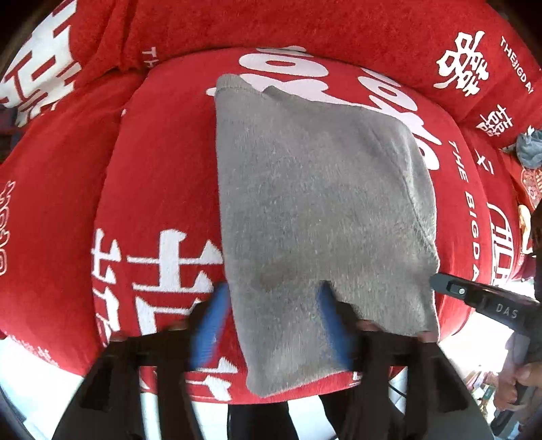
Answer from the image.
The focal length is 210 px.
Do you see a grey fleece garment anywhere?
Yes.

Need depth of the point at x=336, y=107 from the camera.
Around 7.4in.

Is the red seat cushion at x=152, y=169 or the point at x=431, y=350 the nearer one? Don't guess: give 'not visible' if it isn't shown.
The point at x=431, y=350.

